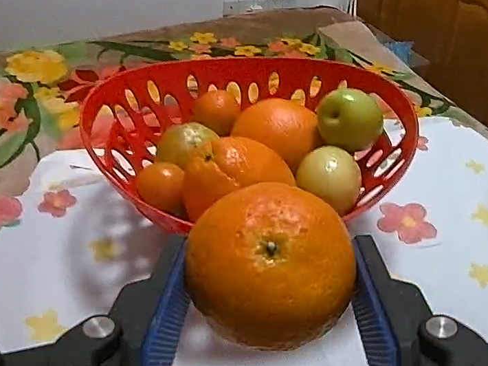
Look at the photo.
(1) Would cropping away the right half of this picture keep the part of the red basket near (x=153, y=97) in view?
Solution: yes
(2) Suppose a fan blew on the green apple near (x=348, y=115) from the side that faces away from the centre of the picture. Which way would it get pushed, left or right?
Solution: left
